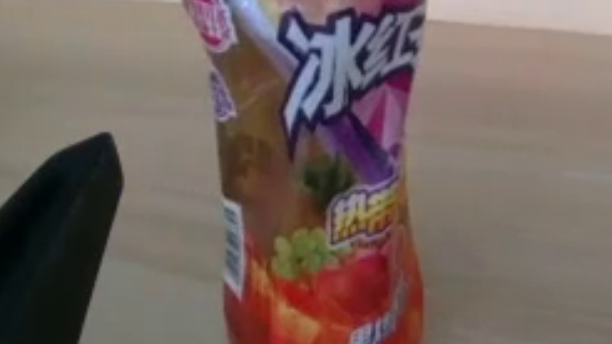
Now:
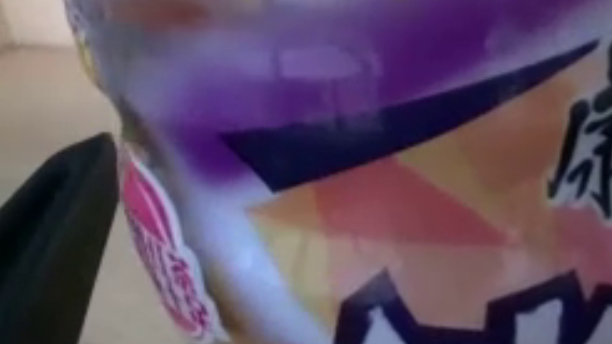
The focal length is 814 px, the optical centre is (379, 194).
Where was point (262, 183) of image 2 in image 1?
out of view
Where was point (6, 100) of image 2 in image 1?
out of view
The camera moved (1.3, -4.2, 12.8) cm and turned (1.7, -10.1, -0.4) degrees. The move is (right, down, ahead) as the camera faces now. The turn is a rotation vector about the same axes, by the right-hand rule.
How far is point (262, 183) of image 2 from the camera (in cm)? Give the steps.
In image 1: out of view, so can't triangulate
Estimated depth ~ 5.7 cm
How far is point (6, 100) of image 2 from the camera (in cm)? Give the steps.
In image 1: out of view, so can't triangulate
Estimated depth ~ 47.1 cm
